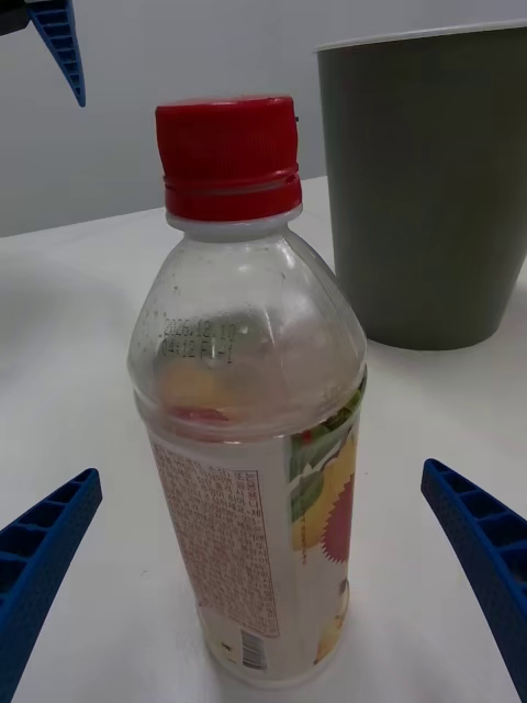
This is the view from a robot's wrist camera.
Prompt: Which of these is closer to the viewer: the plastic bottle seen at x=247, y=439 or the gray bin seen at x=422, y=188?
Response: The plastic bottle

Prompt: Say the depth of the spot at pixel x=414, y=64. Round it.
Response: 10 inches

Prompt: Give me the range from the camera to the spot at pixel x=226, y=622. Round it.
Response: 6 inches

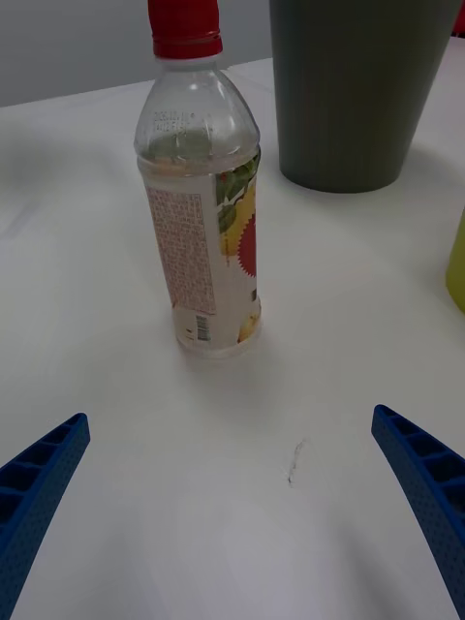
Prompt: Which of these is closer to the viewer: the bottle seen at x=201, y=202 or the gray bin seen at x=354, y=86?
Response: The bottle

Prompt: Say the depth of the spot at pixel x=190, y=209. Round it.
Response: 8 inches

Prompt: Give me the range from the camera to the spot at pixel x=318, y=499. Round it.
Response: 8 inches

